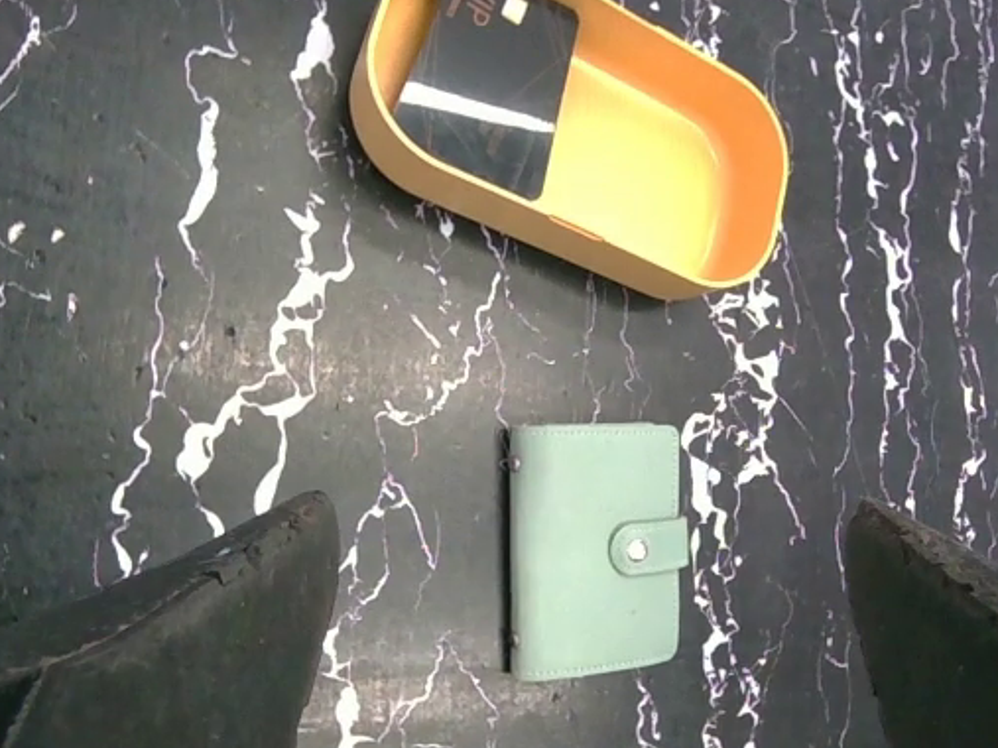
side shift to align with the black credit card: 0.048m left.
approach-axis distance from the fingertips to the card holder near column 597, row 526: 0.110m.
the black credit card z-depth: 0.333m.
